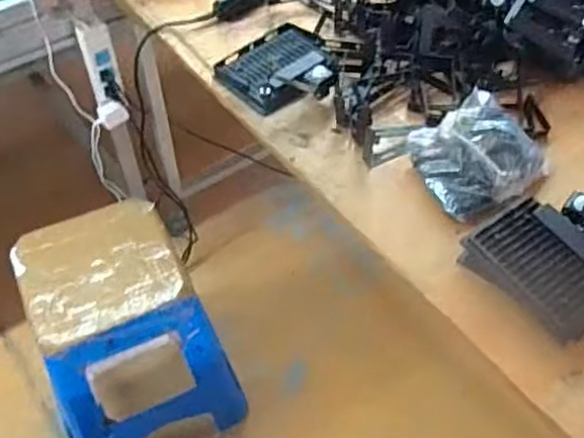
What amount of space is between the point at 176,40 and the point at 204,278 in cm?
81.9

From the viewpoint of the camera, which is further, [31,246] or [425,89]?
[31,246]

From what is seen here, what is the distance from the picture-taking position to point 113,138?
1.674 metres

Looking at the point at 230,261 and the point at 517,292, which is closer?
the point at 517,292

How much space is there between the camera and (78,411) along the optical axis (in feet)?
4.242

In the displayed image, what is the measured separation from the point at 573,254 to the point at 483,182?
167mm

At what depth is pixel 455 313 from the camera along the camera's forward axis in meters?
0.850

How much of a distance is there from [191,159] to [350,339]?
26.17 inches

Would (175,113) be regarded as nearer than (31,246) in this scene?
No

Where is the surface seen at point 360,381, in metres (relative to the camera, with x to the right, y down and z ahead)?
(0.181, 0.428, 1.719)

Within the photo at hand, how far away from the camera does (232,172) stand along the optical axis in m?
1.896

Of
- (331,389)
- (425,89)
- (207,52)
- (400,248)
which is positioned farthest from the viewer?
(331,389)

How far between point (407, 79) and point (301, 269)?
33.34 inches

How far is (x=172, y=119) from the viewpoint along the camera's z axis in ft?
5.910

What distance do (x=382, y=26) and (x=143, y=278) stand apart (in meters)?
0.629

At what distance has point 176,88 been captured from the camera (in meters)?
1.762

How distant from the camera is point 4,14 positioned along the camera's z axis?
134.7 centimetres

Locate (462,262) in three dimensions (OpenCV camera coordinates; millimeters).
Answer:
(234, 60, 892)

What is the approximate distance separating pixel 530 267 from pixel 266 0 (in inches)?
29.25

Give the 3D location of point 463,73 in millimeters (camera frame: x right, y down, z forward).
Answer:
(288, -245, 1094)

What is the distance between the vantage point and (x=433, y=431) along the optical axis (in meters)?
1.591

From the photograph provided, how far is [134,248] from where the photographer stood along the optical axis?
1.276 meters

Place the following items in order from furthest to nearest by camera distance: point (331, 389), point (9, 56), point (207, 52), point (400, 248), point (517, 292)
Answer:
point (331, 389), point (9, 56), point (207, 52), point (400, 248), point (517, 292)
